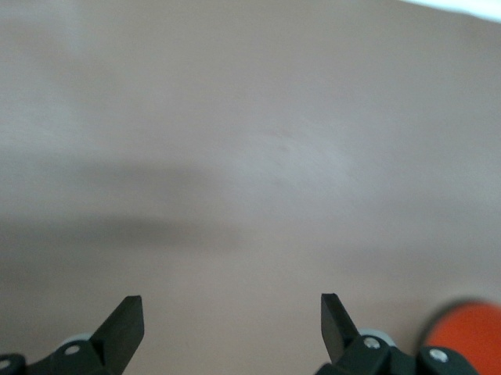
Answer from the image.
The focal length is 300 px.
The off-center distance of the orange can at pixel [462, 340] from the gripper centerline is 29.3cm right.
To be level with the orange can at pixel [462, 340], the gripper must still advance 21.7cm.
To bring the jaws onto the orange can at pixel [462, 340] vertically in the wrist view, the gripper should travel 17.0cm down.
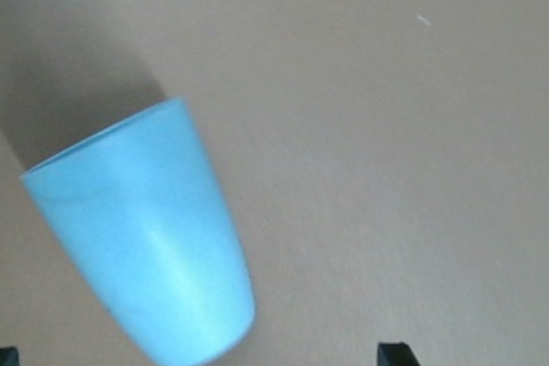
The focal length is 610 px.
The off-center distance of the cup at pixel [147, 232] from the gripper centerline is 2.6cm left.
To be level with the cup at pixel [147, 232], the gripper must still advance 8.6cm.
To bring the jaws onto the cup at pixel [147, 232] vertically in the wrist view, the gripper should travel 1.0cm up.
